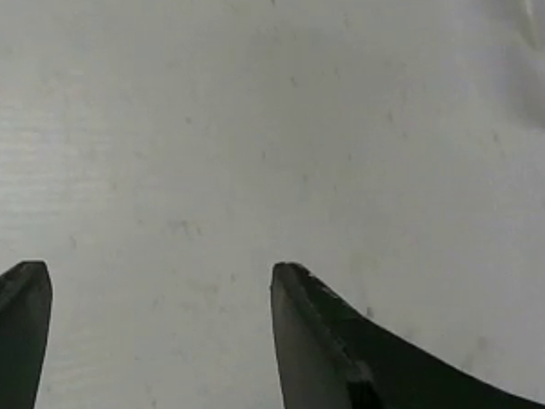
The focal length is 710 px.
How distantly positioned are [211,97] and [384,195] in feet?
0.385

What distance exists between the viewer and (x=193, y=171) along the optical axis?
0.292 metres

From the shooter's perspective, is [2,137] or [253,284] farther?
[253,284]

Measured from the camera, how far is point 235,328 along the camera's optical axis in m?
0.296

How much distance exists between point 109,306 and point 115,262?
0.054 ft

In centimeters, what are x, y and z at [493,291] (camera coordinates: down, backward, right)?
(5.1, -43.5, 12.8)

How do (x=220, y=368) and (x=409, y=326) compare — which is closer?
(x=220, y=368)

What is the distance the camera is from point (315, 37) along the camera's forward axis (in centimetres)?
35.7

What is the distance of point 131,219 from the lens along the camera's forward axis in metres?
0.267

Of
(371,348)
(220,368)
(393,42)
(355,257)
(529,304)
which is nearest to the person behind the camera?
(371,348)

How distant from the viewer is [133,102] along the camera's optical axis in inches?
10.86

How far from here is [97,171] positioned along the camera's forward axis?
26.0 centimetres

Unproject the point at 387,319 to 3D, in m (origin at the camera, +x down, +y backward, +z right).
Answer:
(0.057, -0.364, 0.057)

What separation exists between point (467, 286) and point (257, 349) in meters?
0.165

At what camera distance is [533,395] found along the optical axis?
449 millimetres

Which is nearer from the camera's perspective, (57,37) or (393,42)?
(57,37)

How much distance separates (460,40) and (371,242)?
0.528 feet

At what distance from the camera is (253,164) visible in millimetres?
316

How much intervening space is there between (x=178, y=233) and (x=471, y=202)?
214mm

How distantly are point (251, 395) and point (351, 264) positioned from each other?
8.8 cm

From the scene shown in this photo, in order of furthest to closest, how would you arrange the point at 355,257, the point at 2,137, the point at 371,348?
the point at 355,257 > the point at 2,137 > the point at 371,348

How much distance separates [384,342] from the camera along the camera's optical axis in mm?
99

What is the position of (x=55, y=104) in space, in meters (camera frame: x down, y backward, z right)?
(-0.037, -0.252, -0.079)
